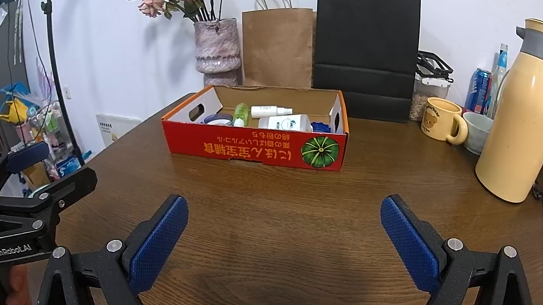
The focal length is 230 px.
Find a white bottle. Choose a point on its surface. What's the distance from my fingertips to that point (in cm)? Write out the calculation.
Where the fingertips would meet: pixel (287, 190), depth ≈ 12.9 cm
White bottle: pixel (255, 110), depth ≈ 52.6 cm
Forward = object depth − fingertip depth = 52.6 − 12.9 = 39.7 cm
Right of the fingertips ≈ -6.9 cm
Down from the fingertips ≈ -7.4 cm
Total distance = √(forward² + right² + down²) = √(39.7² + (-6.9)² + (-7.4)²) = 41.0 cm
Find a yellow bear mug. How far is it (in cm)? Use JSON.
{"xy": [442, 122], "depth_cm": 43.1}
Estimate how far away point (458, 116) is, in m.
0.403
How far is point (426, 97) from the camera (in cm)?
50.3
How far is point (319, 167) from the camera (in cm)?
36.3
